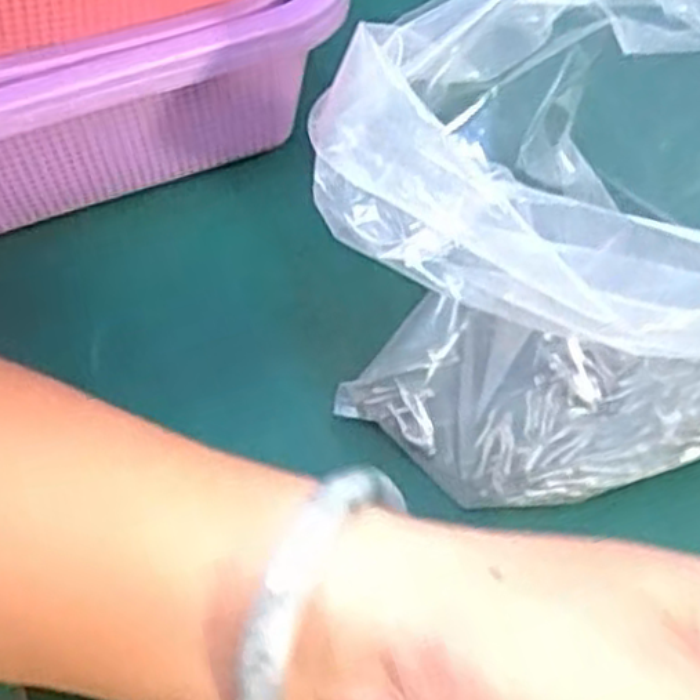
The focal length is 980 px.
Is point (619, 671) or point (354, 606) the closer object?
point (619, 671)

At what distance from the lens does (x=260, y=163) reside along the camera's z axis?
446 mm

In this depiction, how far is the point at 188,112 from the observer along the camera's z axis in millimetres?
390

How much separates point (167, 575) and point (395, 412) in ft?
0.482

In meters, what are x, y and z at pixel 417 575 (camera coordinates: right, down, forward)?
(0.013, 0.045, 0.199)

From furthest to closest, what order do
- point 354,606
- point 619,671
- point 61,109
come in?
point 61,109
point 354,606
point 619,671

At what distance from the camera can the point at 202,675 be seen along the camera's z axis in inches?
9.06

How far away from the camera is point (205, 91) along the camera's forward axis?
1.242 feet

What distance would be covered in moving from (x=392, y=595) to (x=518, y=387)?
158 millimetres

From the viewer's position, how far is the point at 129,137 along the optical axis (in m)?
0.390

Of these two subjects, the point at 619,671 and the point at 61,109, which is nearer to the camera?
the point at 619,671

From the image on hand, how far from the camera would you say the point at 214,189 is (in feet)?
1.445

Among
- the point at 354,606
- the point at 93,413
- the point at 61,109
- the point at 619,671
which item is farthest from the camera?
the point at 61,109

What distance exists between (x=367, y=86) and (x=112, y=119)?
5.22 inches

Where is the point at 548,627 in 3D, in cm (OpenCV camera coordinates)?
(3.7, 5.1, 18.5)

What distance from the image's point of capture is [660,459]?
0.331 meters

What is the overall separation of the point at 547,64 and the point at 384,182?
0.083 m

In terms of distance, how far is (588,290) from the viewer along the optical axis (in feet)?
0.753

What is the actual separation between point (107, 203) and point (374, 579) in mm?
283

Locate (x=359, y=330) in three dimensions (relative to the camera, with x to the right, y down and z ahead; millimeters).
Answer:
(3, -8, 391)

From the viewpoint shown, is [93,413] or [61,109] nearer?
[93,413]

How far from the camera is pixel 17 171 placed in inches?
14.80

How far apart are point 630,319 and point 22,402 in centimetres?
16.2
